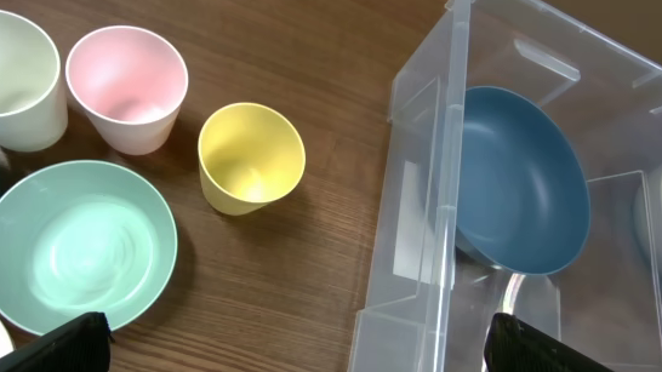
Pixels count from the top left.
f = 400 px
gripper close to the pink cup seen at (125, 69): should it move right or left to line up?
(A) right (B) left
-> B
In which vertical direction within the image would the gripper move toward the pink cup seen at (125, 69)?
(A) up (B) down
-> A
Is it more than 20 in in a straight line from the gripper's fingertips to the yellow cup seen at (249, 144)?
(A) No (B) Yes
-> A
